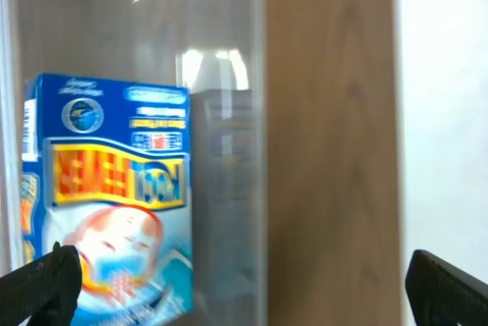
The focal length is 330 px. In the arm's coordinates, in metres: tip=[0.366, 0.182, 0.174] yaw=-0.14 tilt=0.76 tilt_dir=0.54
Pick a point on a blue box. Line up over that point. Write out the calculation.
Blue box: pixel (107, 205)
Spot straight below the gripper: (110, 210)
Error right in the picture ≈ -0.003 m
Error up in the picture ≈ 0.004 m
Picture right, in the arm's axes = (cos(yaw), sin(yaw)) = (cos(-0.14), sin(-0.14)) = (0.990, -0.140)
Picture up, in the arm's axes = (-sin(yaw), cos(yaw)) = (0.140, 0.990)
Move = error right × picture right + error up × picture up = -0.003 × (0.990, -0.140) + 0.004 × (0.140, 0.990) = (-0.002, 0.004) m
Goal = tip + move = (0.366, 0.182) + (-0.002, 0.004) = (0.364, 0.186) m
Distance to move = √((-0.002)² + 0.004²) = 0.004 m
Lined up to begin with (within 0.02 m)? 0.004 < 0.02, so yes
